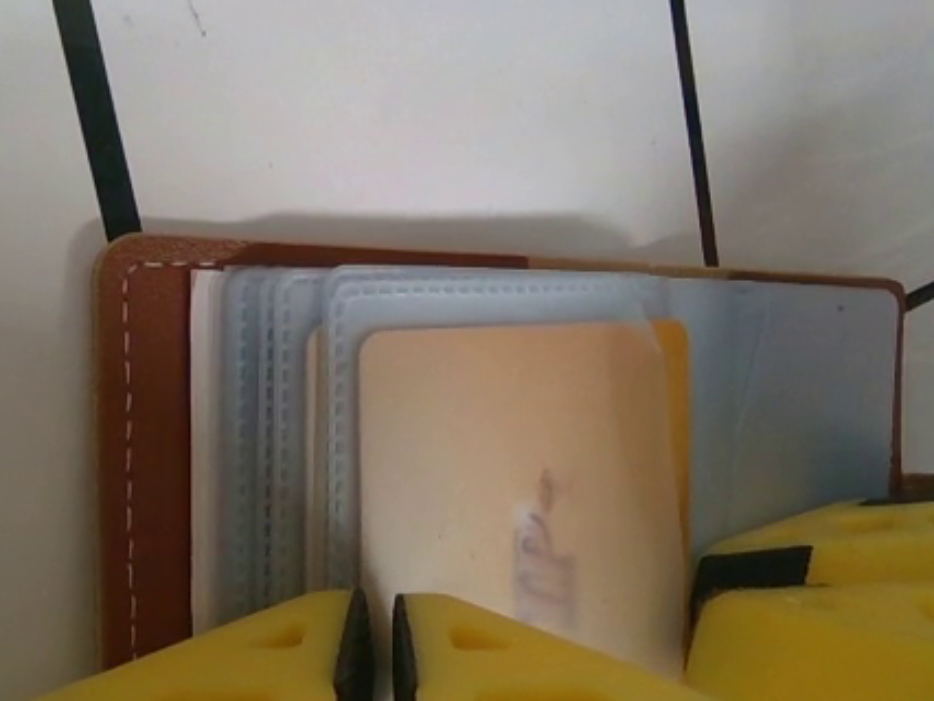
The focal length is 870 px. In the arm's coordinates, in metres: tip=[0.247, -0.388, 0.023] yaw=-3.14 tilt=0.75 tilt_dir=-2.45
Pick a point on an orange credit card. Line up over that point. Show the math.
Orange credit card: at (522, 465)
Spot straight below the gripper: (359, 622)
Offset right in the picture ~ 0.024 m
Offset up in the picture ~ 0.015 m
Picture right, in the arm's axes = (cos(yaw), sin(yaw)) = (cos(-3.14), sin(-3.14)) = (-1.000, -0.002)
Picture up, in the arm's axes = (-sin(yaw), cos(yaw)) = (0.002, -1.000)
Move = offset right * picture right + offset up * picture up = 0.024 * (-1.000, -0.002) + 0.015 * (0.002, -1.000) = (-0.024, -0.015) m
Target = tip + move = (0.247, -0.388) + (-0.024, -0.015) = (0.223, -0.403) m
Length of the move = sqrt((-0.024)**2 + (-0.015)**2) = 0.028 m
Lined up before the move (within 0.02 m)? 0.028 >= 0.02, so no
